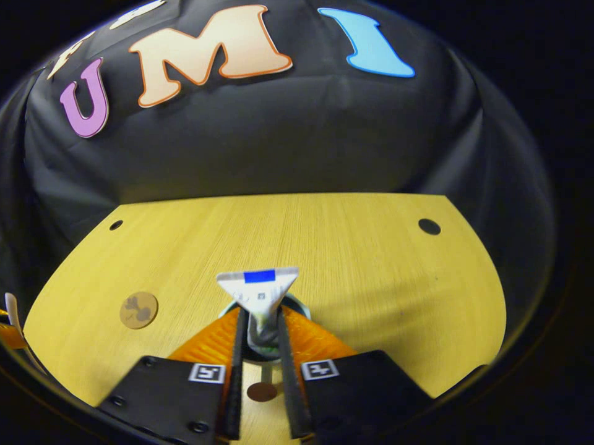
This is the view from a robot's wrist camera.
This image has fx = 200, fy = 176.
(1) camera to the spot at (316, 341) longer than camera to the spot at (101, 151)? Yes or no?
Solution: No.
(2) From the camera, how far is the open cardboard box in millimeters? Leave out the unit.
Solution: Open cardboard box not visible.
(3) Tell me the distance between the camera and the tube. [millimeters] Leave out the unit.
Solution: 107
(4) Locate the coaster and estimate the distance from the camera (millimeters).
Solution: (138, 309), 215 millimeters
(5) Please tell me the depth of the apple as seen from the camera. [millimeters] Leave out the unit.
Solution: Not in frame.
